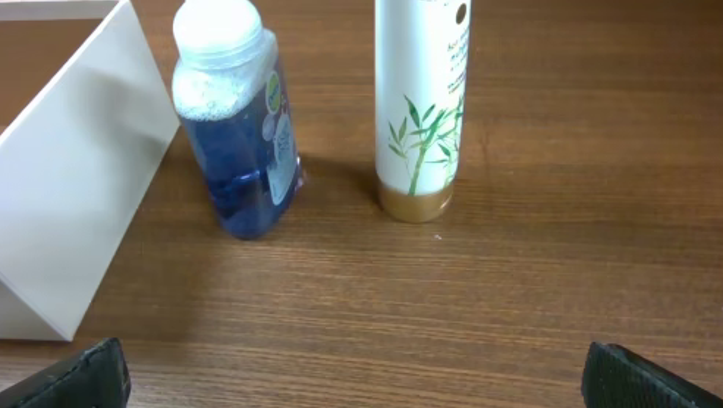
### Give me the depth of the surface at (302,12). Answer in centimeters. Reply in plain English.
Looks like 49.6 centimeters.

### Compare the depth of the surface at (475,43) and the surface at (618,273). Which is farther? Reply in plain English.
The surface at (475,43) is the farther one.

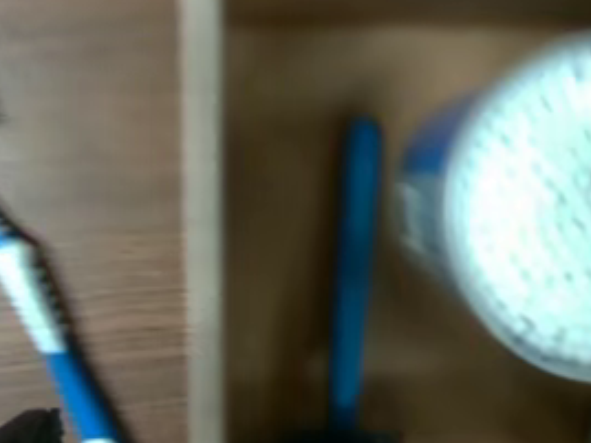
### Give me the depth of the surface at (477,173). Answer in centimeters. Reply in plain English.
Looks like 15.7 centimeters.

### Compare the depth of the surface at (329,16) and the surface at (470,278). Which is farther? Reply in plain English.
The surface at (329,16) is the farther one.

